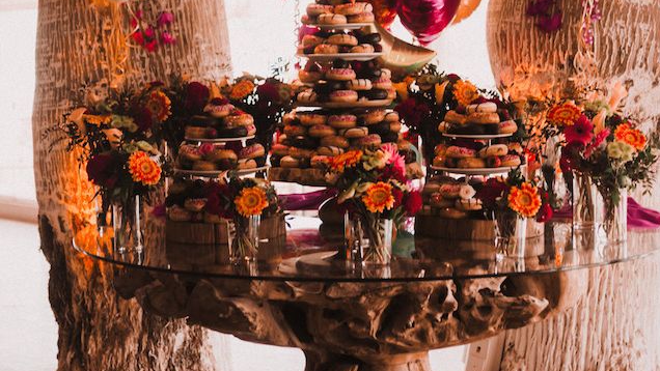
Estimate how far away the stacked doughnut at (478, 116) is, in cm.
356.6
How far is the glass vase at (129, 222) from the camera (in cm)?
351.8
